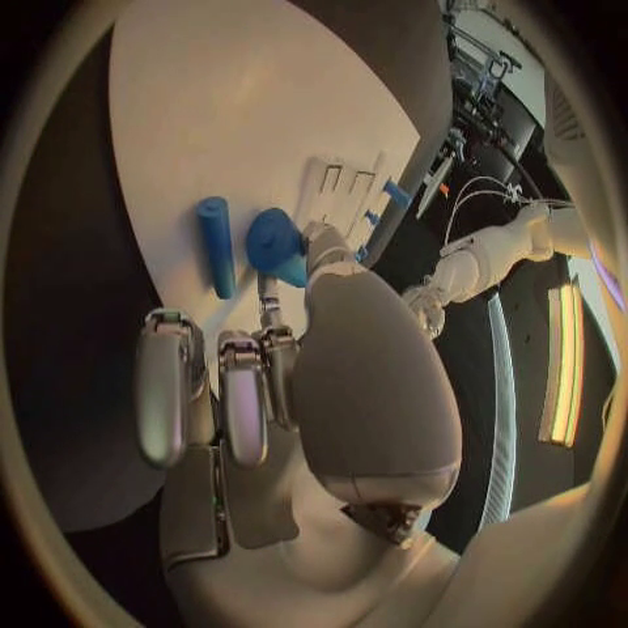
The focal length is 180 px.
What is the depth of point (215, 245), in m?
0.078
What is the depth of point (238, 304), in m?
0.147
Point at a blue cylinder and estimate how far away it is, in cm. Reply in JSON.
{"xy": [215, 247], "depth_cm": 7.9}
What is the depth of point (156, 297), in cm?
7.6
